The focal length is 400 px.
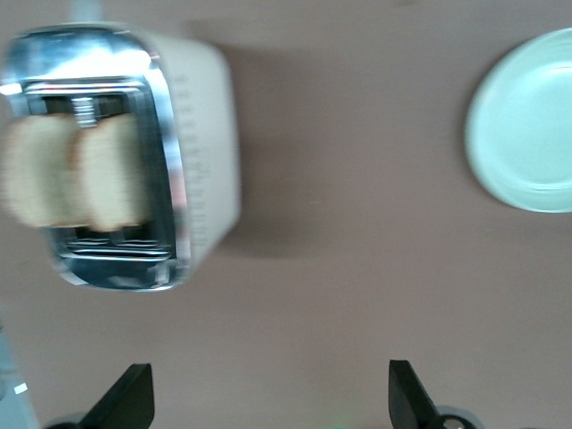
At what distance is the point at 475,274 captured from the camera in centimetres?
52.2

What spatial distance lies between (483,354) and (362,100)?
398 millimetres

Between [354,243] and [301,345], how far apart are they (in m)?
0.191

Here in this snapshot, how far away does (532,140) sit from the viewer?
0.449 meters

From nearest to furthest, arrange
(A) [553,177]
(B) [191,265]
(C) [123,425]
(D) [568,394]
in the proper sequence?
(C) [123,425] < (B) [191,265] < (A) [553,177] < (D) [568,394]

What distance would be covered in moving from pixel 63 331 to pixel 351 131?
594 millimetres

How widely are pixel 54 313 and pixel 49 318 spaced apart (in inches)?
0.60

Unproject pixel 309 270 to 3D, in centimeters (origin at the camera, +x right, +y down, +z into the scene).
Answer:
(3.3, 7.9, 56.6)

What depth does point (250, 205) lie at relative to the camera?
54.9 cm

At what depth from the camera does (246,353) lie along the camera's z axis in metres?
0.637

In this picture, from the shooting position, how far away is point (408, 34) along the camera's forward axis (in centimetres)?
44.3

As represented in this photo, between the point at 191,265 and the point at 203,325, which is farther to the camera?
the point at 203,325

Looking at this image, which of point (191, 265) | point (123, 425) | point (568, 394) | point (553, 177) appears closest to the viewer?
point (123, 425)

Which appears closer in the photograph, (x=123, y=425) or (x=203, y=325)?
(x=123, y=425)

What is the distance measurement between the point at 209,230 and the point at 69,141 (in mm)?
158

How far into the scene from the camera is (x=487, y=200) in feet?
1.597

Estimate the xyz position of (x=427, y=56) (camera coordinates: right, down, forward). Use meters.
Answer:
(0.160, -0.179, 0.447)

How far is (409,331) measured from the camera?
22.41 inches

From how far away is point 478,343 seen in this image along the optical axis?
555 mm

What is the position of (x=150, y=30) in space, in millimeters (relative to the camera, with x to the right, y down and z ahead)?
(-166, -226, 495)

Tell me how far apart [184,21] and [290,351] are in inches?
19.06

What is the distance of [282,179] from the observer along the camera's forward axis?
0.527 m

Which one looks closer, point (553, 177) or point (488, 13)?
point (488, 13)
